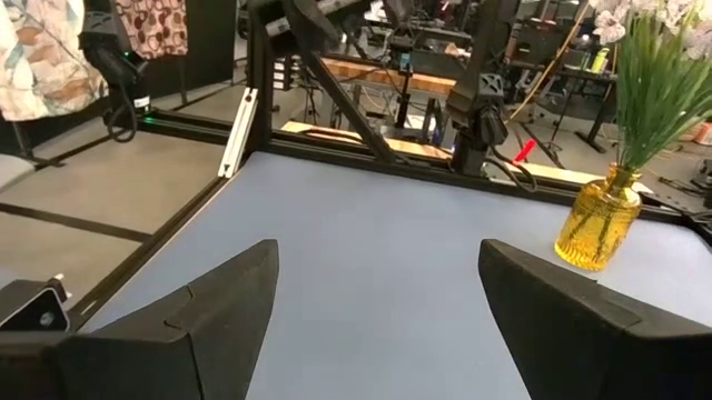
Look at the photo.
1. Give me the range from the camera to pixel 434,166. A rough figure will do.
65 centimetres.
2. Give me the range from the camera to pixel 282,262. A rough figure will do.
38 centimetres.
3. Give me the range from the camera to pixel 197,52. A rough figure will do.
356 centimetres.
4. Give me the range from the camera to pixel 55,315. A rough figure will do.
25 centimetres.
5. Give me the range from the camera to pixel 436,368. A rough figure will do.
29 centimetres.
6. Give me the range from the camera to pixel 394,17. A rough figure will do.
33 centimetres.
